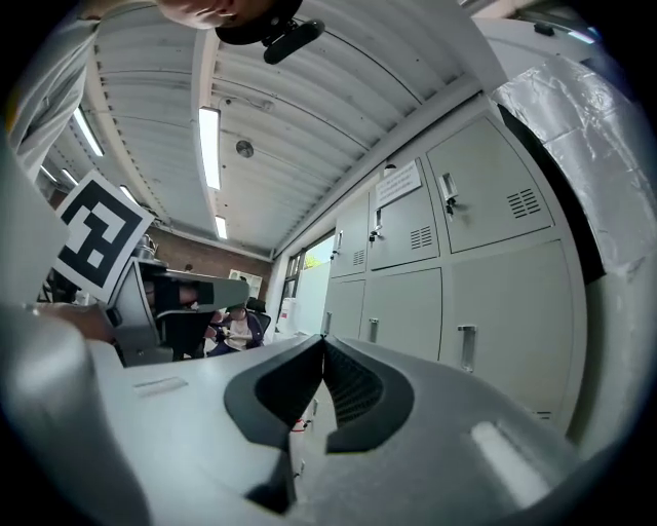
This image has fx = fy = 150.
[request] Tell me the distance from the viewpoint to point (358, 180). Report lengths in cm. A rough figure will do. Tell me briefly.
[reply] The depth of point (358, 180) is 168 centimetres.
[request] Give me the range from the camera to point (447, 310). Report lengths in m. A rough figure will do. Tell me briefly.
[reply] The z-distance from the camera to point (447, 310) is 0.30 metres.
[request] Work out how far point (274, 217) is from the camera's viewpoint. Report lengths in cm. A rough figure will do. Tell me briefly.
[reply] The range from the camera to point (274, 217) is 304 centimetres.
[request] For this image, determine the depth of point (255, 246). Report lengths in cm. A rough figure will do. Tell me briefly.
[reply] The distance between the lens and point (255, 246) is 433 centimetres.
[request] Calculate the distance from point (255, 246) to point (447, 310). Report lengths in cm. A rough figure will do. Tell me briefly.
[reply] Going straight from point (255, 246) to point (447, 310) covers 470 centimetres.
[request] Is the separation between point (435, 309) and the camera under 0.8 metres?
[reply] Yep
